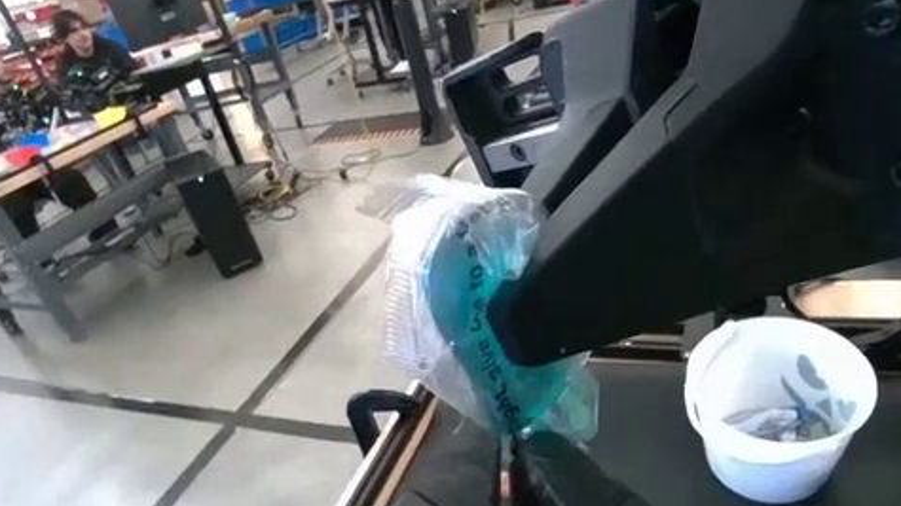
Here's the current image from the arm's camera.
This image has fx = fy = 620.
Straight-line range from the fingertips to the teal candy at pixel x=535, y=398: 1.6 cm.
